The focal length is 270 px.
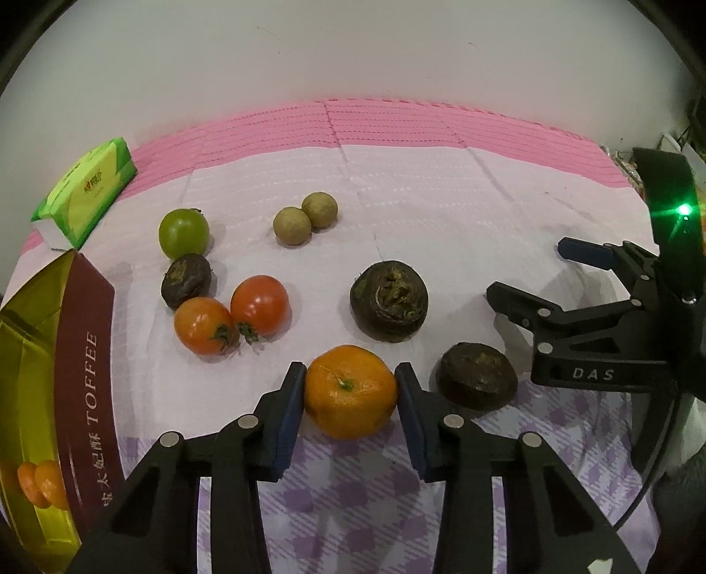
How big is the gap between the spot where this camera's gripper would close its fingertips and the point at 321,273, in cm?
6.4

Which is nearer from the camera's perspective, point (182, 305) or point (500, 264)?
point (182, 305)

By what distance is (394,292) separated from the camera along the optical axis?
0.431 ft

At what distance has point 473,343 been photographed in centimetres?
12.8

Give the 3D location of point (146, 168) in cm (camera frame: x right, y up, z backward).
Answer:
(-26.2, 16.9, -24.4)

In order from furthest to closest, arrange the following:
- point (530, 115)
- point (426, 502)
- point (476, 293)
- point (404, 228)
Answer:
1. point (530, 115)
2. point (404, 228)
3. point (476, 293)
4. point (426, 502)

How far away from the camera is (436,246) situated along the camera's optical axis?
178 mm

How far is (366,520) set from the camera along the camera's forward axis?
0.096 meters

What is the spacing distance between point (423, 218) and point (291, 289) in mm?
109

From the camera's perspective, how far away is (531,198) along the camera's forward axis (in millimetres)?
216

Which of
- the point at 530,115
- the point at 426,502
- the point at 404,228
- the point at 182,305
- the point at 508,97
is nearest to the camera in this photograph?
the point at 426,502

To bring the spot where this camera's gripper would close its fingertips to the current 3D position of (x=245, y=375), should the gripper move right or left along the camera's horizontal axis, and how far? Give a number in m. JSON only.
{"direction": "left", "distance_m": 0.055}

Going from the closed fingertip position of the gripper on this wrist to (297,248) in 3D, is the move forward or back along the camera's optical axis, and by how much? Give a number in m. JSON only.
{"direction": "forward", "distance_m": 0.042}

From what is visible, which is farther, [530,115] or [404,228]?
[530,115]

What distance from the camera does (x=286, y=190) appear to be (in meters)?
0.204

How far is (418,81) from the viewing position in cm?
29.3

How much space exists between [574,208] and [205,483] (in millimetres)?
398

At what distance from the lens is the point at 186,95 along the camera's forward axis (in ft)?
0.798

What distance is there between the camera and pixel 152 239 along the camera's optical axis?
0.179 meters

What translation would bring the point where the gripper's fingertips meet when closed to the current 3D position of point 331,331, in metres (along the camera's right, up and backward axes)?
(-0.011, 0.018, -0.015)

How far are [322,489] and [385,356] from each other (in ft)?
0.246

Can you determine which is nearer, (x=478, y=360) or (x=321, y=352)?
(x=478, y=360)

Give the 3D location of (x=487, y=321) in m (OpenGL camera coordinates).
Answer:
(0.083, -0.012, -0.150)

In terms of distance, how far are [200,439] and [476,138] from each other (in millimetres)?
382

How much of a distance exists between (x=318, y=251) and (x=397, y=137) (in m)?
0.181

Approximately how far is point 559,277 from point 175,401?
0.275m

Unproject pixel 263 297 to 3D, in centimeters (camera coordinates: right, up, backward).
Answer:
(-4.3, 0.1, -12.7)
